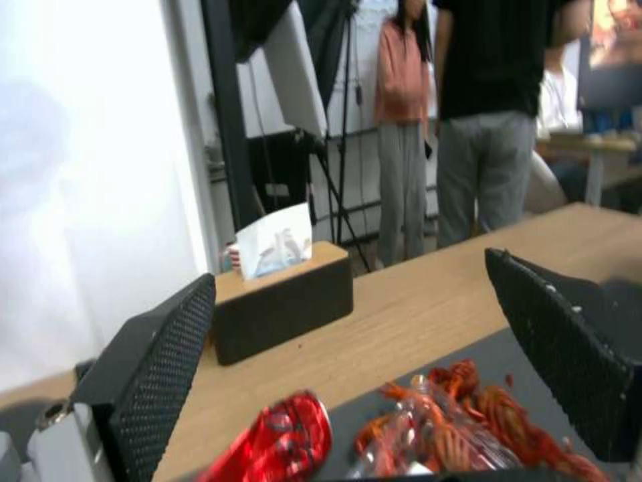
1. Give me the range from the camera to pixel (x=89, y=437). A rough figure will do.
around 6 centimeters
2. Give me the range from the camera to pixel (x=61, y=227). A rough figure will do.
around 45 centimeters
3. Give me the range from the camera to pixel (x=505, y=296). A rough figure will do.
around 11 centimeters
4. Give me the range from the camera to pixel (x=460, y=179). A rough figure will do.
around 110 centimeters
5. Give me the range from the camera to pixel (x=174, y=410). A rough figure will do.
around 9 centimeters
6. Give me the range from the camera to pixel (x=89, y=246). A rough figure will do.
around 46 centimeters
